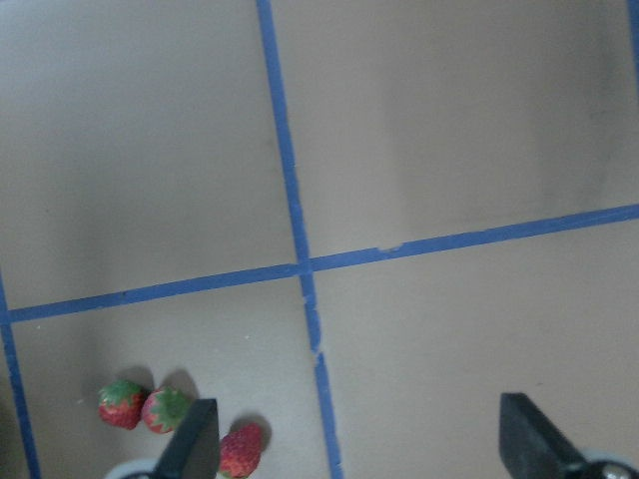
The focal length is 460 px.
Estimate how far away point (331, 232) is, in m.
0.33
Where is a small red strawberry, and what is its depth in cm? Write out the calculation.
Position in the image: (123, 398)
Edge pixels: (99, 397), (141, 409)
Apparent size = √((141 − 99)² + (409 − 397)²) = 44 px
Physical size ≈ 3.0 cm
Depth = focal length × physical size ÷ apparent size = 460 × 3.0 ÷ 44 = 31.4 cm
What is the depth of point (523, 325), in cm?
32.3
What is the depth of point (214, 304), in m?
0.34
